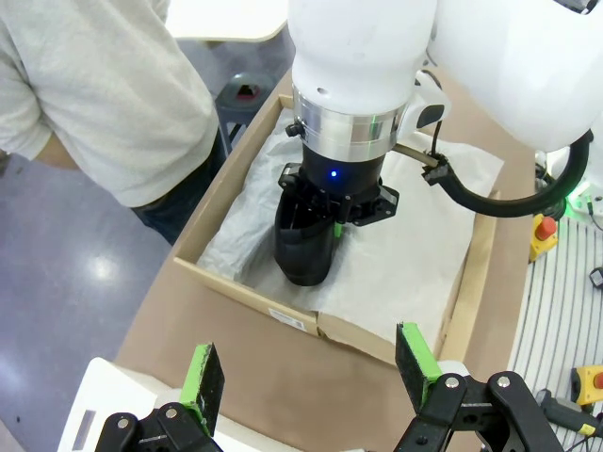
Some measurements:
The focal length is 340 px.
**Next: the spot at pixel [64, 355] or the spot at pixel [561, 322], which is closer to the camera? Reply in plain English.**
Looks like the spot at pixel [561, 322].

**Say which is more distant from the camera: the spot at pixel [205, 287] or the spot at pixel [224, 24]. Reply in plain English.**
The spot at pixel [224, 24] is further.

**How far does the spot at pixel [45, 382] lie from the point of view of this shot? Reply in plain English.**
Close to 133.7 cm.

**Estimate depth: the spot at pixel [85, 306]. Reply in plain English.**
About 149.6 cm.

